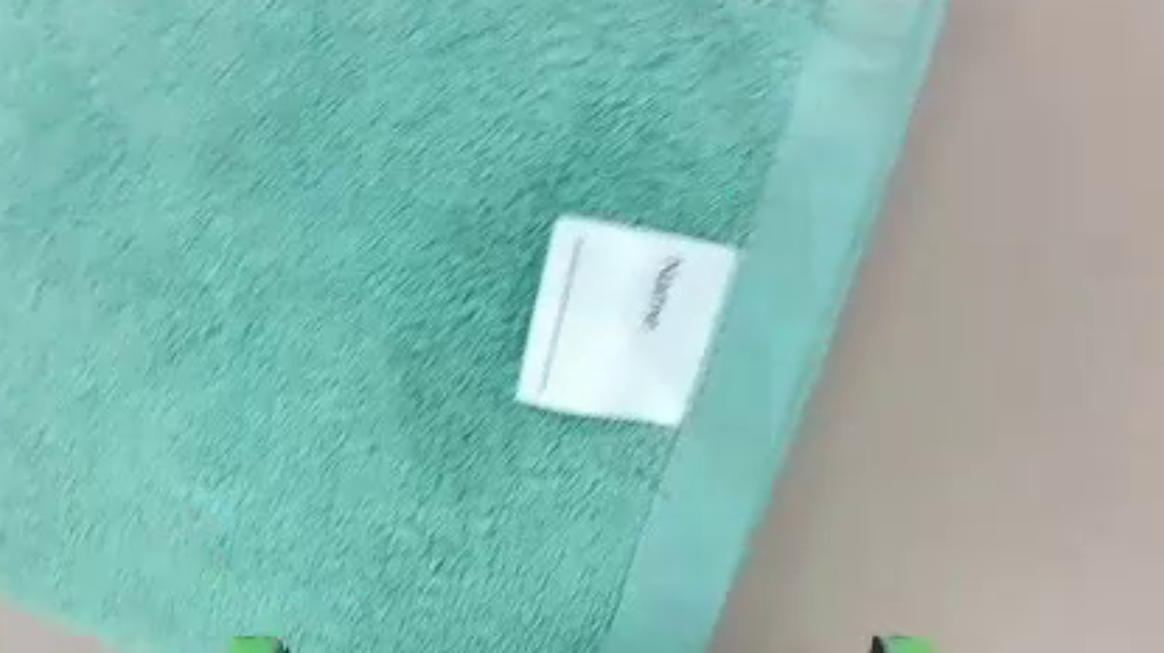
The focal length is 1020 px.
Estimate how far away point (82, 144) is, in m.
0.180
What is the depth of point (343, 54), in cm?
17.1
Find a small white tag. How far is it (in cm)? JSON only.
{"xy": [632, 298], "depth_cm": 18.2}
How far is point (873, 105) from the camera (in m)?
0.167
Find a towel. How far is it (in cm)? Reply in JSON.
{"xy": [133, 113], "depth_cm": 17.7}
